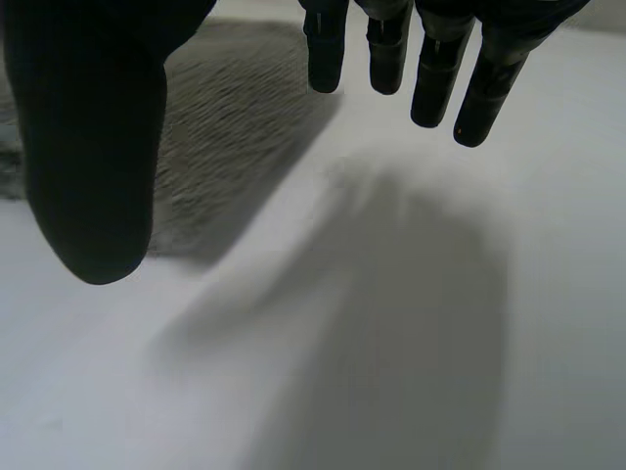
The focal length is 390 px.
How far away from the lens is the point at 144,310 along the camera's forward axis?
15.0 centimetres

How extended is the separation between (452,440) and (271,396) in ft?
0.184

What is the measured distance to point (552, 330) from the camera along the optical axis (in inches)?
5.59

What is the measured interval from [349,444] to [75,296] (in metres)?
0.120

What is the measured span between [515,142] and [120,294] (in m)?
0.254

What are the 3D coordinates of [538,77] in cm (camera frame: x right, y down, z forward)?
(22.0, -14.8, 36.7)

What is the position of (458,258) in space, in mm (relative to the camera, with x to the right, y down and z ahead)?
(66, 12, 171)

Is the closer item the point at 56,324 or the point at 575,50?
the point at 56,324

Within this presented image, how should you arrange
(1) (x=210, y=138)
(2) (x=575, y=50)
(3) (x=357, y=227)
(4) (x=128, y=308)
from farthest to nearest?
1. (2) (x=575, y=50)
2. (1) (x=210, y=138)
3. (3) (x=357, y=227)
4. (4) (x=128, y=308)

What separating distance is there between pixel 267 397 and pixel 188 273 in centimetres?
6.7

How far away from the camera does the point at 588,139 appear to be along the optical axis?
26.4 cm

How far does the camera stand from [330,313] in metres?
0.148

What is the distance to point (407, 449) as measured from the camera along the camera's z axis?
0.111 meters

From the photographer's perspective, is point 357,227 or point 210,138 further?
point 210,138

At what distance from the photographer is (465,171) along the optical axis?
228mm

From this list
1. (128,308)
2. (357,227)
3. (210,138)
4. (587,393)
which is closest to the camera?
(587,393)

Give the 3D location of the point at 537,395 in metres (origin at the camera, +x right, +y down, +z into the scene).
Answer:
(0.073, 0.053, 0.123)

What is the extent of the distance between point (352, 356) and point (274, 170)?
0.417 ft

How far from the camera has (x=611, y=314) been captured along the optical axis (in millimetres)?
148

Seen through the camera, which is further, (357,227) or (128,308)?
(357,227)

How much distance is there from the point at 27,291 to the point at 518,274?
20.5cm

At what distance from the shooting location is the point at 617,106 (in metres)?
0.315

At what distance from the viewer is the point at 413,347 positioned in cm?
13.6
